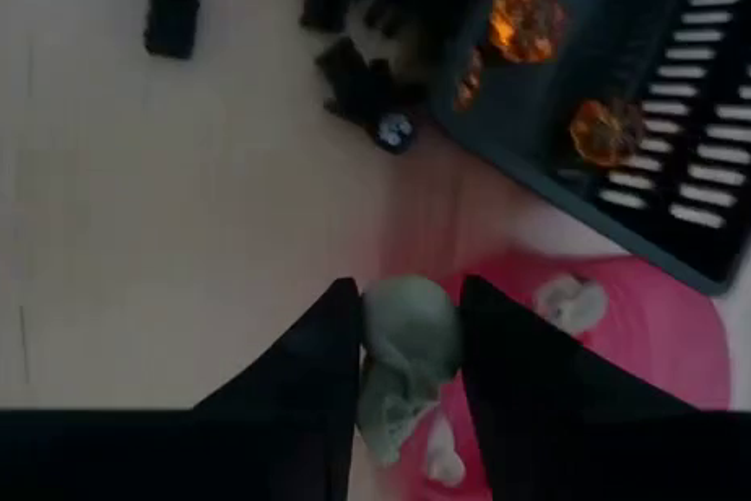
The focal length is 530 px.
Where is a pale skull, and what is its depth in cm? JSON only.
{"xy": [402, 353], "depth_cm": 9.5}
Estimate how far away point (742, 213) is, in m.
0.151
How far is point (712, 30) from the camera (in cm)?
17.7
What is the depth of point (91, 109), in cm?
12.9
